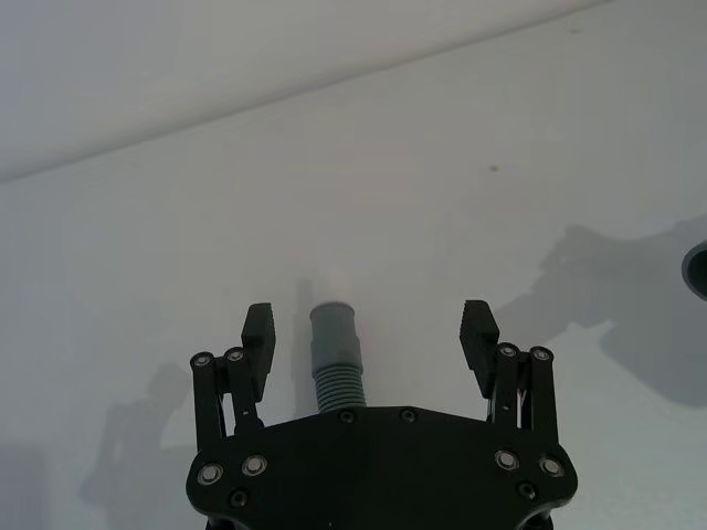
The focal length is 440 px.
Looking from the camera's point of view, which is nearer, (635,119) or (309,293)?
(309,293)

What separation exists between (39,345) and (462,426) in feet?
0.86

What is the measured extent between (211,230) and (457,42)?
0.34m

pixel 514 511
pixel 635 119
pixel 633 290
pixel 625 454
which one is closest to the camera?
pixel 514 511

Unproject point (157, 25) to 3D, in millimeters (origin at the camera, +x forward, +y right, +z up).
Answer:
(327, -148, 183)

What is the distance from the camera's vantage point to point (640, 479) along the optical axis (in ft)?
0.67

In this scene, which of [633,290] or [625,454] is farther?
[633,290]

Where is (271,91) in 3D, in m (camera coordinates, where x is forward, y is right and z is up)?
(0.417, -0.078, 0.169)

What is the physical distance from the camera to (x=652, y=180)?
32.0cm

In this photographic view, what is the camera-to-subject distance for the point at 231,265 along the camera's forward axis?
0.979 ft

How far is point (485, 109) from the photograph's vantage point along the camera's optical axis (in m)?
0.39

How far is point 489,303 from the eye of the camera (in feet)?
0.87

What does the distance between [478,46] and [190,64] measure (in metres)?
0.29

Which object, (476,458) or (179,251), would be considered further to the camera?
(179,251)

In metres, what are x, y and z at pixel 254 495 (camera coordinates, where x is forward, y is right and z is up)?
(0.104, -0.024, -0.055)

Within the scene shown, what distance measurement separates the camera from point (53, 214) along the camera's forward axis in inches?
12.83

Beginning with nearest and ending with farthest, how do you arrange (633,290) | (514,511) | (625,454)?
(514,511), (625,454), (633,290)

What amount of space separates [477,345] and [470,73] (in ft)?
1.16

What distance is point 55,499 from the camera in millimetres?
208

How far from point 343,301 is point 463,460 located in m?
0.17

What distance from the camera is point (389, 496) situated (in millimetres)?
104

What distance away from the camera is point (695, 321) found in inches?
9.87

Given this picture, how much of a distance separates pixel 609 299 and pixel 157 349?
27.4 cm
